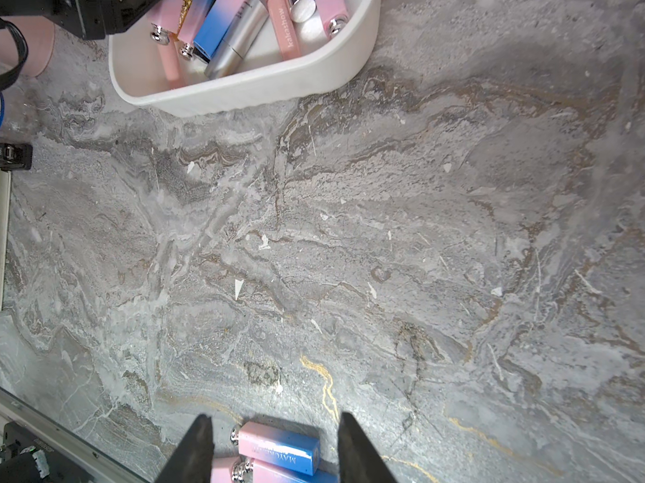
The distance from the fingertips to the white storage box seen at (268, 79) is 21 centimeters.
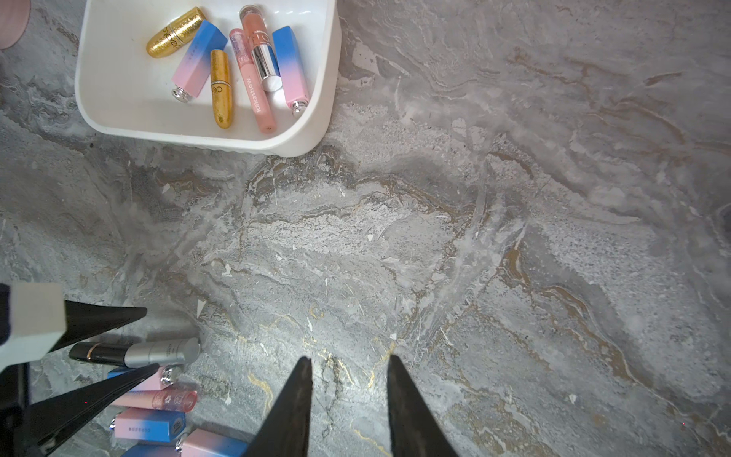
The distance from the fingertips to the white storage box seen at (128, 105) is 34 centimeters.
